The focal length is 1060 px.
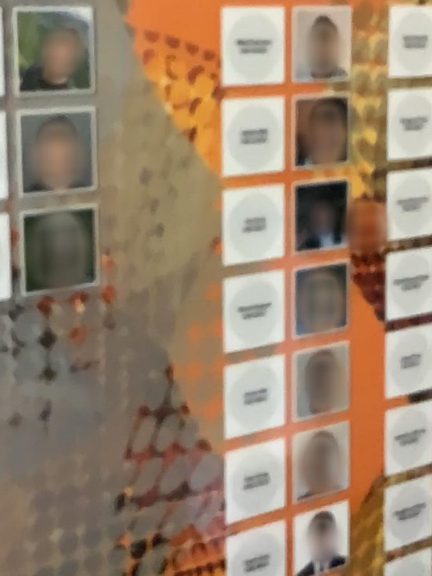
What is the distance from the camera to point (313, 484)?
1.17 meters

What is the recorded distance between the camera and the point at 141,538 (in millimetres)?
1056

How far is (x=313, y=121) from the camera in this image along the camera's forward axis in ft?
3.50

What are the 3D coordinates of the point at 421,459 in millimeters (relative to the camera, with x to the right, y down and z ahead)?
(233, 193, 1253)

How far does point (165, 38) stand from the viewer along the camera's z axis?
96 cm

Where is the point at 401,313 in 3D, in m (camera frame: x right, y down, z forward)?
(0.20, 0.03, 1.19)

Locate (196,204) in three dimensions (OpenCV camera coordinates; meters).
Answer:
(-0.02, -0.08, 1.01)

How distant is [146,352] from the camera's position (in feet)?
3.33

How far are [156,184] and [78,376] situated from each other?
0.19 metres

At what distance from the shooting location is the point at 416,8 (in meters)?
1.12

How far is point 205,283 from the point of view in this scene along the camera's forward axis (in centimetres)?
103

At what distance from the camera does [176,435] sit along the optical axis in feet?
3.45

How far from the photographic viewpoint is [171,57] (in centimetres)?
97
